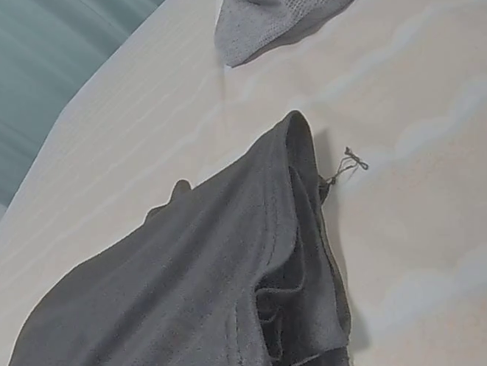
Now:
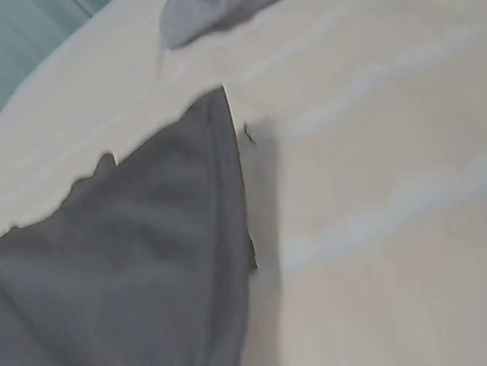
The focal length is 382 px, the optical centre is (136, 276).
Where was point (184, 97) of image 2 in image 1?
[261, 117]
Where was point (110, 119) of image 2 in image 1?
[177, 142]
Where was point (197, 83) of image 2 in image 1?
[272, 101]
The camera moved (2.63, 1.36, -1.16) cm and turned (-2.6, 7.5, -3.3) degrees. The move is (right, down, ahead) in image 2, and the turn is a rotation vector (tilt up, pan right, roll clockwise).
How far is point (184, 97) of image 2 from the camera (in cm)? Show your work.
In image 1: (261, 117)
Lens distortion: too large to triangulate
Estimated depth ~ 27.2 cm
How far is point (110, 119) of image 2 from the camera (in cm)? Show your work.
In image 1: (177, 142)
Lens distortion: too large to triangulate
Estimated depth ~ 36.3 cm
